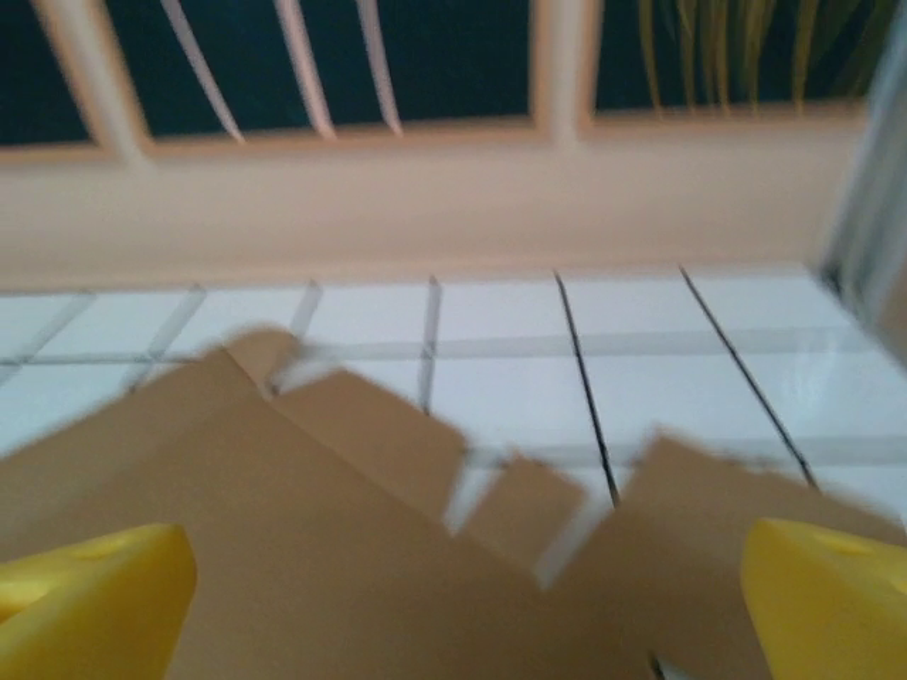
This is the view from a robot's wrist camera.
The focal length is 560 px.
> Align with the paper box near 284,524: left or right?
That's left.
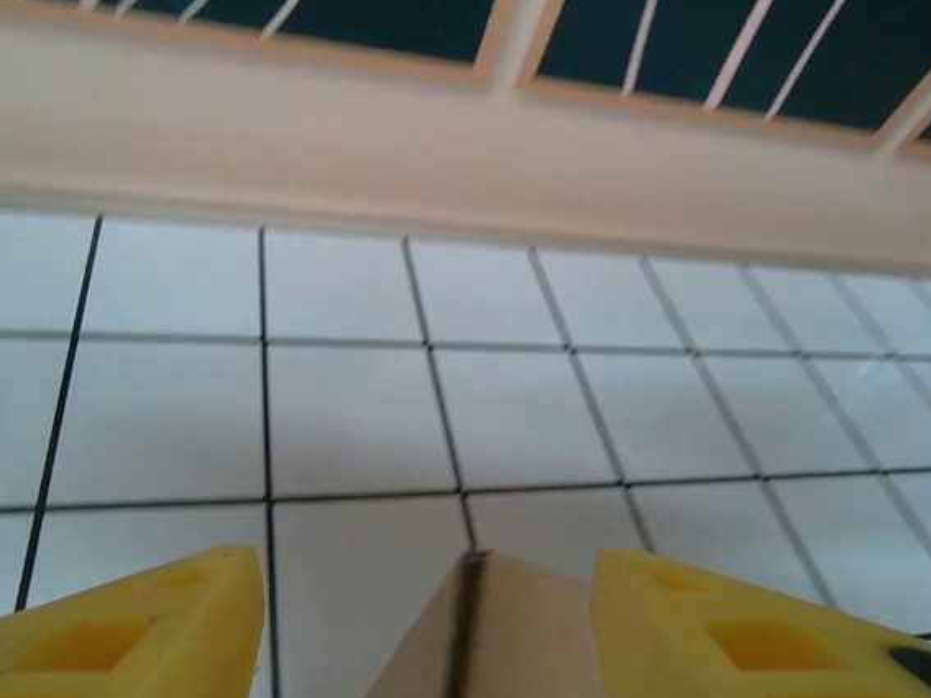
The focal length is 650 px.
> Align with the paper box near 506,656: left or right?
That's right.
